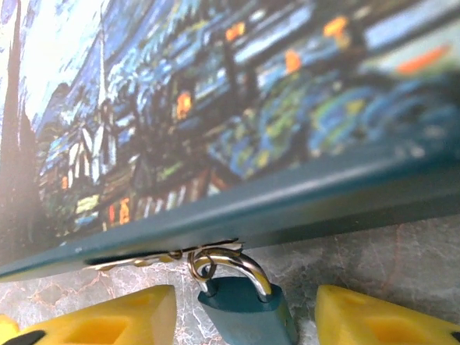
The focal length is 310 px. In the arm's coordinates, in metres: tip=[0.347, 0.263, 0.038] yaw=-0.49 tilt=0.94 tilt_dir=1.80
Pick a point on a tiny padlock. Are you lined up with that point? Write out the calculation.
Tiny padlock: at (246, 307)
Where the gripper would land, going straight down: (246, 299)
Gap right in the picture ≈ 0.003 m
Gap up in the picture ≈ -0.001 m
Picture right, in the arm's axes = (cos(yaw), sin(yaw)) = (cos(-0.49), sin(-0.49)) = (0.882, -0.471)
Picture up, in the arm's axes = (-sin(yaw), cos(yaw)) = (0.471, 0.882)
Move = gap right · picture right + gap up · picture up = 0.003 · (0.882, -0.471) + (-0.001) · (0.471, 0.882) = (0.002, -0.002) m
Target = tip + move = (0.347, 0.263) + (0.002, -0.002) = (0.349, 0.261) m
Distance to move = √(0.002² + (-0.002)²) = 0.003 m
Lined up (within 0.02 m)? 0.003 < 0.02, so yes
